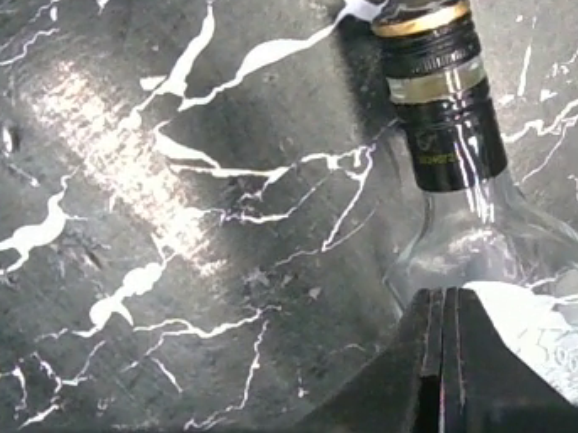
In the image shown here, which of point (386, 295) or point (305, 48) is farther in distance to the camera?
point (386, 295)

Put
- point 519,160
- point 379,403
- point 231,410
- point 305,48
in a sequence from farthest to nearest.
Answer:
point 231,410 → point 519,160 → point 305,48 → point 379,403

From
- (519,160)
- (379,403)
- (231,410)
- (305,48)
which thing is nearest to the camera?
(379,403)

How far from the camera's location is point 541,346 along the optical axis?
0.210 meters

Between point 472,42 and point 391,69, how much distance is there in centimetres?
2.4

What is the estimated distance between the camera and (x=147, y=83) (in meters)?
0.238

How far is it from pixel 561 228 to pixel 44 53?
16.5 centimetres

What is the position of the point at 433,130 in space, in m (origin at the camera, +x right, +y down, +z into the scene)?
(0.041, -0.025, 0.205)

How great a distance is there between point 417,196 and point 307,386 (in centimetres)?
8.4

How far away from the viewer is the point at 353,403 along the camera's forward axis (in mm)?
86

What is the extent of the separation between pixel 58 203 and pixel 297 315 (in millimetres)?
87

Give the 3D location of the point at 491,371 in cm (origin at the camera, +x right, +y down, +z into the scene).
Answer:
(2.6, 2.0, 9.2)

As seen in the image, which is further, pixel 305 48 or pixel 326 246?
pixel 326 246

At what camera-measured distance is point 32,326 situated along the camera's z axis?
0.263 m

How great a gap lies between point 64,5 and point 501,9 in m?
0.135

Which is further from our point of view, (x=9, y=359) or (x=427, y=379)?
(x=9, y=359)

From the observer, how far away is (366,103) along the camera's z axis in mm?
246

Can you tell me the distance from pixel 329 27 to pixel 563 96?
0.089 meters

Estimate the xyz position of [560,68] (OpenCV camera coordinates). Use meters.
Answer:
(0.097, -0.053, 0.248)

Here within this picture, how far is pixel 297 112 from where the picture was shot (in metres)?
0.246

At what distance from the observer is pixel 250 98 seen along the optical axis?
0.796 ft

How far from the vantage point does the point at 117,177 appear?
24.8 centimetres

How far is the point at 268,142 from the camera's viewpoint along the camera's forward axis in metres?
0.248
